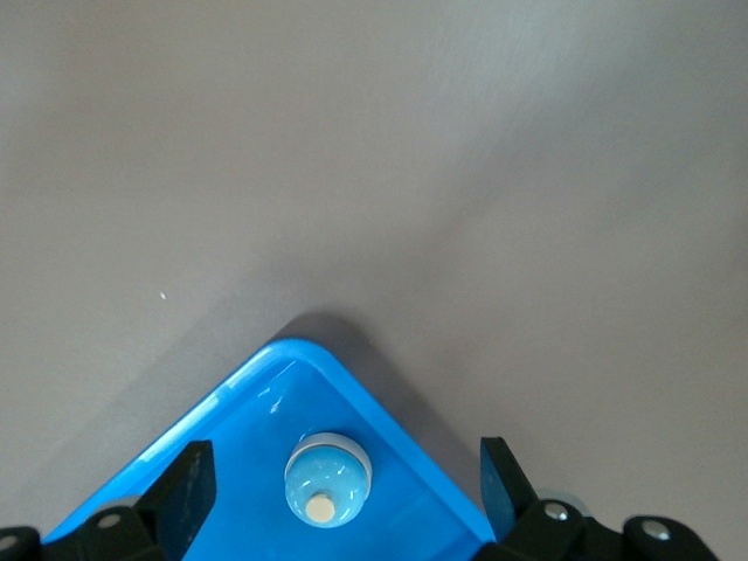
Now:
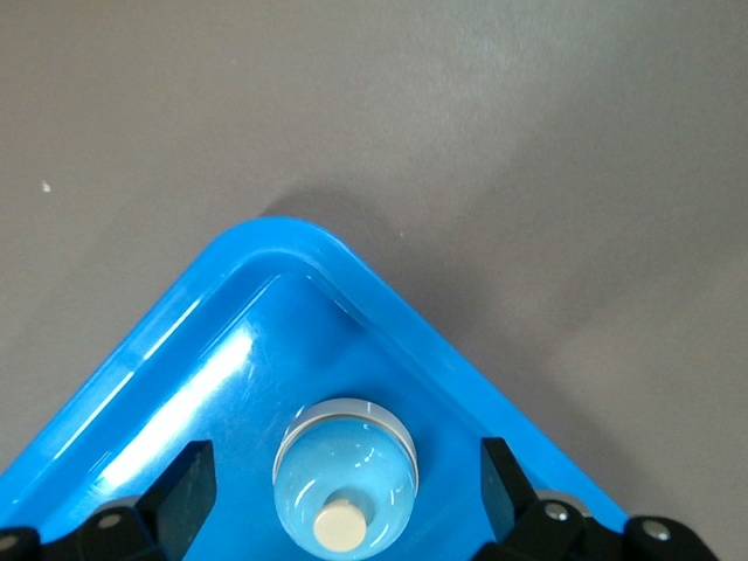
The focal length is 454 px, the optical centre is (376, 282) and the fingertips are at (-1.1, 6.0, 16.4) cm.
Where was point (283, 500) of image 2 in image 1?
[289, 490]
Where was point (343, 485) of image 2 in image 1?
[323, 486]
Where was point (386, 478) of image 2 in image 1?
[349, 484]
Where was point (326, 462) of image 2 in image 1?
[316, 471]
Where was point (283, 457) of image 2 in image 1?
[292, 465]
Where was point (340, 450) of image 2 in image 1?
[325, 466]
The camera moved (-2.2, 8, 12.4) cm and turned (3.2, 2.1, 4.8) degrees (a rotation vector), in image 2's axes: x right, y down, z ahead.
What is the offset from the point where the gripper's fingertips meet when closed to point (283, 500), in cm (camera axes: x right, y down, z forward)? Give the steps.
In image 1: (289, 490)
Lens distortion: small
With the camera's turn undone = (289, 490) rotated by (-3.2, -2.1, -4.8) degrees = (288, 531)
Disparity in y = 531 - 500 = 31 px
Pixels from centre = 531 - 282 = 249 px
Depth = (focal length * move down - pixels from centre * move ahead) / disparity = (454 * 8 - 249 * 12.4) / 31 = (3632 - 3087.6) / 31 = 544.4 / 31 = 17.6 cm
Right of the camera ~ -3.6 cm
Down from the camera ~ 8.6 cm
Offset = (right, down, depth) - fingertips = (-3.6, 8.6, 17.6) - (-1.1, 6.0, 16.4) = (-2.5, 2.6, 1.2) cm
Would closing now pinch that exact spot? no
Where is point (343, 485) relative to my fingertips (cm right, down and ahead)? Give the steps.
In image 1: (323, 486)
Lens distortion: small
With the camera's turn undone = (323, 486) rotated by (-3.2, -2.1, -4.8) degrees = (323, 523)
Disparity in y = 523 - 485 = 38 px
Pixels from centre = 523 - 282 = 241 px
Depth = (focal length * move down - pixels from centre * move ahead) / disparity = (454 * 8 - 241 * 12.4) / 38 = (3632 - 2988.4) / 38 = 643.6 / 38 = 16.9 cm
Right of the camera = (x - centre x) * depth / focal length = (343 - 376) * 16.9 / 454 = -1.2 cm
Down from the camera = (y - centre y) * depth / focal length = (485 - 282) * 16.9 / 454 = 7.6 cm
Offset = (right, down, depth) - fingertips = (-1.2, 7.6, 16.9) - (-1.1, 6.0, 16.4) = (-0.1, 1.6, 0.5) cm
Would closing now pinch that exact spot? maybe
